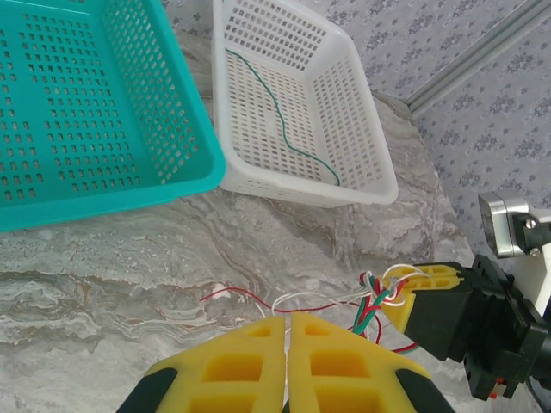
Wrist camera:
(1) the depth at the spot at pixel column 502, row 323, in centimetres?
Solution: 22.5 centimetres
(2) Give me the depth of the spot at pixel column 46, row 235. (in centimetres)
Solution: 31.1 centimetres
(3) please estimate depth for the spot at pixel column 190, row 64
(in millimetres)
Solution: 506 millimetres
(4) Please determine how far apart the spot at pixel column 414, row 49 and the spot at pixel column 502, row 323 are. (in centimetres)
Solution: 66.6 centimetres
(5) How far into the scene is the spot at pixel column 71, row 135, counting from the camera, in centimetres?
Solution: 36.1 centimetres
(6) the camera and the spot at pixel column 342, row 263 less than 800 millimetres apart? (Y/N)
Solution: Y
